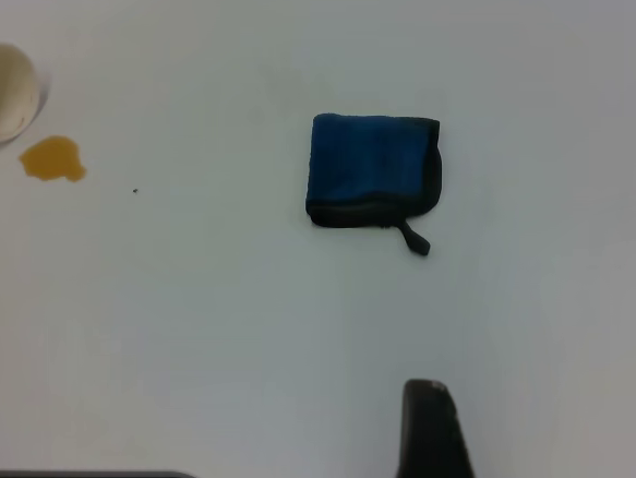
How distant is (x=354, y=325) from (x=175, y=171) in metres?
0.220

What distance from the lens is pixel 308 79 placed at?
0.653 meters

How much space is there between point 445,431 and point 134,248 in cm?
48.7

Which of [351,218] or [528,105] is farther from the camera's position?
[528,105]

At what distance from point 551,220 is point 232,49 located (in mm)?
353

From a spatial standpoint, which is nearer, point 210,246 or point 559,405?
point 559,405

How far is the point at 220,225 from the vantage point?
1.864ft

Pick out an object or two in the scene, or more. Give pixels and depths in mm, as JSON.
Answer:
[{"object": "rag", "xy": [370, 165], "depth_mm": 571}, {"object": "cup", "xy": [2, 92], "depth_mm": 635}]

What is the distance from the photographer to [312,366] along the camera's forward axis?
499 millimetres

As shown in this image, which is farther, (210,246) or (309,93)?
(309,93)

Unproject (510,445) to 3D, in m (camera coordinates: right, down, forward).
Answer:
(0.133, 0.143, 0.465)

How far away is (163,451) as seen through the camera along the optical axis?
46.8 centimetres

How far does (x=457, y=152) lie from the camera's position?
0.600 m

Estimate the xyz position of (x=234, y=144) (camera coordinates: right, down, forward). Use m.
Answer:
(-0.078, -0.088, 0.613)

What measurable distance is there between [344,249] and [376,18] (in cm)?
28.0

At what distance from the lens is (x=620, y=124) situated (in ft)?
1.998

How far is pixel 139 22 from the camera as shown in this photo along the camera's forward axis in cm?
70.4

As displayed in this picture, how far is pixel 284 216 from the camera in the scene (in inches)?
22.46
